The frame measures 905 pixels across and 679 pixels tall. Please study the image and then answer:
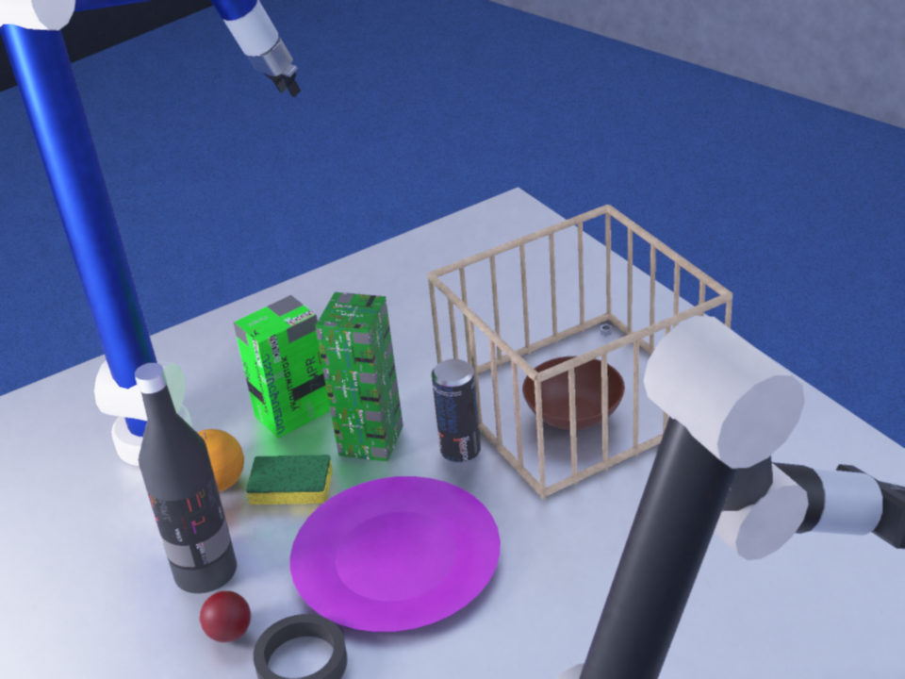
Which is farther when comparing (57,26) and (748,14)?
(748,14)

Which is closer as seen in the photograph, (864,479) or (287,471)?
(864,479)

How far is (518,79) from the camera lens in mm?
4545

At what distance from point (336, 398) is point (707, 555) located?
49.1 cm

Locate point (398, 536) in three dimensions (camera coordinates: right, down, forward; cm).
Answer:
(-6.5, 23.6, 153.3)

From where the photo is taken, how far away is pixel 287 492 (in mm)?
1586

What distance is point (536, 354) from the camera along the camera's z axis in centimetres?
180.3

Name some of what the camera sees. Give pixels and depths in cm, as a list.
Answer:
- can (456,410): 157.6 cm
- box (360,375): 156.7 cm

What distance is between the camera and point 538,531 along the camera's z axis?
5.008 feet

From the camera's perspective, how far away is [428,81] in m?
4.591

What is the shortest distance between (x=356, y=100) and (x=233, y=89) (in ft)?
1.621

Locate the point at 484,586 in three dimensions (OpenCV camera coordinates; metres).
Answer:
(0.036, 0.279, 1.445)

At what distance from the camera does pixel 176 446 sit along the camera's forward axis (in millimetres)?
1375

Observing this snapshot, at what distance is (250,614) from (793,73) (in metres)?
3.356

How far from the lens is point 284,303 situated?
5.480ft

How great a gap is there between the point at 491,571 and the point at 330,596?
186 millimetres

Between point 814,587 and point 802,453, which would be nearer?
point 814,587

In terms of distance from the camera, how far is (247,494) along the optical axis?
159.1 centimetres
